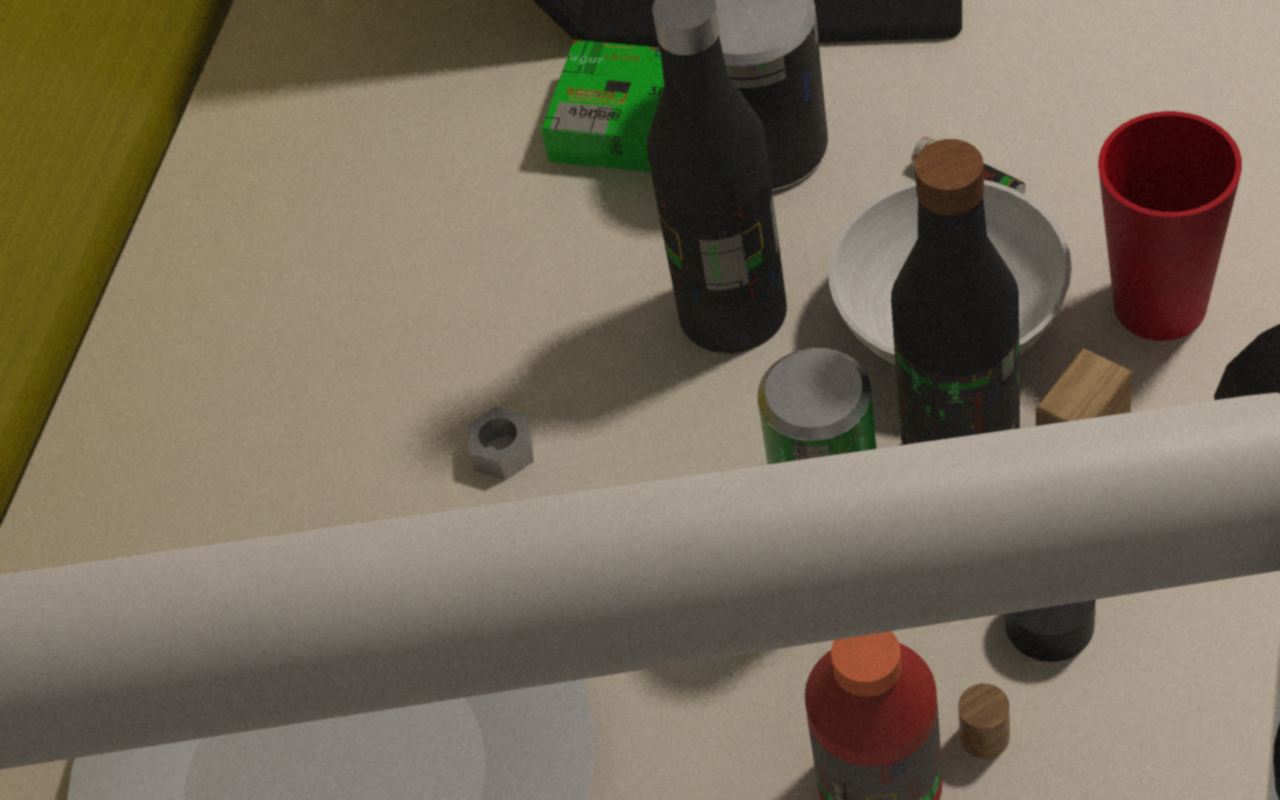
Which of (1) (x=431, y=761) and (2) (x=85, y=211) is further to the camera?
(2) (x=85, y=211)

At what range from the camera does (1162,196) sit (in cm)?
125.8

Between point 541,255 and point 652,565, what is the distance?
67.5cm

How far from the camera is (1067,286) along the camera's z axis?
4.095ft

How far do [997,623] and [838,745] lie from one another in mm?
158

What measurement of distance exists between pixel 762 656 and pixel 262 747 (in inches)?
9.90

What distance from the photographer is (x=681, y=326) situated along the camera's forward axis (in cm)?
131.9

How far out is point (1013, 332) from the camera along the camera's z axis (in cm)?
113.2

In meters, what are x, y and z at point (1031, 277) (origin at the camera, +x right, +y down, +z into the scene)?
(0.210, -0.066, 1.292)

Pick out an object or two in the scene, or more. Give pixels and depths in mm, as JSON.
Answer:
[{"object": "cup", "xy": [1166, 245], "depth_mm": 1198}, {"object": "bottle", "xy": [874, 722], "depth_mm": 1052}]

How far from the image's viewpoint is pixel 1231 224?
1.314m

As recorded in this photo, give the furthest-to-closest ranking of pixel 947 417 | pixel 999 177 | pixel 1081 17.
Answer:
pixel 1081 17 > pixel 999 177 > pixel 947 417

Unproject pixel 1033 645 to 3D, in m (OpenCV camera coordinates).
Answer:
(0.189, 0.118, 1.160)

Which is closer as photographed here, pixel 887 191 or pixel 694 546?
pixel 694 546

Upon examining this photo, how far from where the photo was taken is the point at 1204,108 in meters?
1.365

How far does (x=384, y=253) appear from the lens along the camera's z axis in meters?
1.382

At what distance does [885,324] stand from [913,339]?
171 millimetres

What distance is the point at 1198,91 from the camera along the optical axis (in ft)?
4.507
